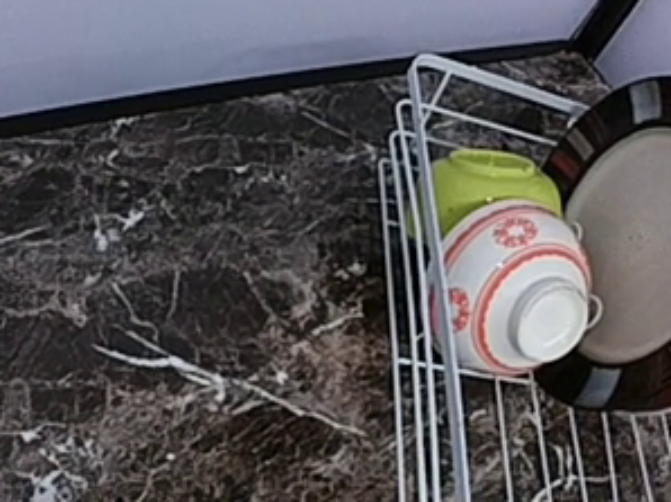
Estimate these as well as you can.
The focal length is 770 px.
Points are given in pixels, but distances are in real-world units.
Q: distance between pixel (95, 185) and pixel (489, 446)? Answer: Looks like 31.3 cm.
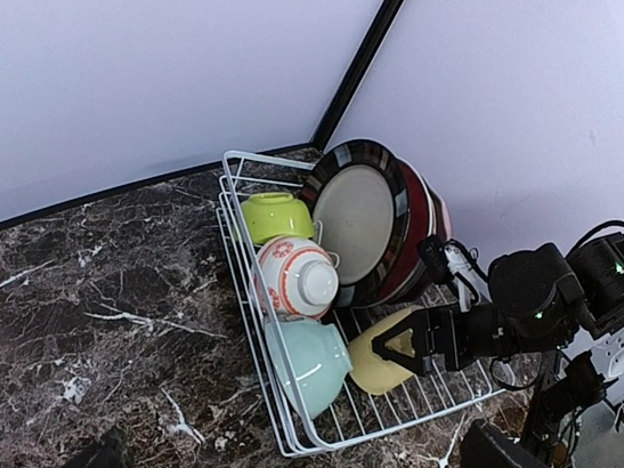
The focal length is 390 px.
Q: distance between pixel (302, 66) and pixel (142, 33)? Answer: Looks like 37.5 cm.
